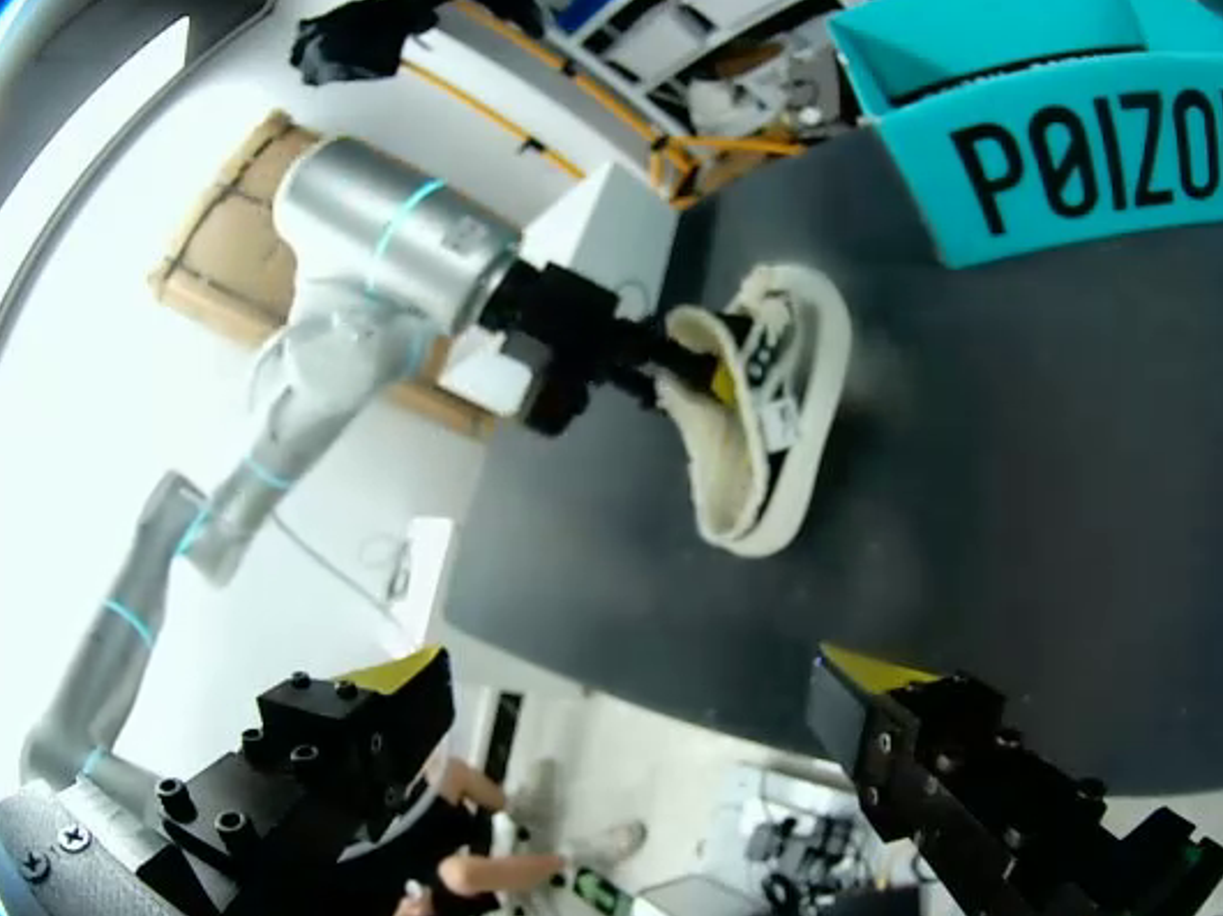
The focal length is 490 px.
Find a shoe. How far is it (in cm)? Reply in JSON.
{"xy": [753, 434], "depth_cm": 33.2}
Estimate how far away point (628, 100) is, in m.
1.845
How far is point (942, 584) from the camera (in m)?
0.263
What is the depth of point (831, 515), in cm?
34.2
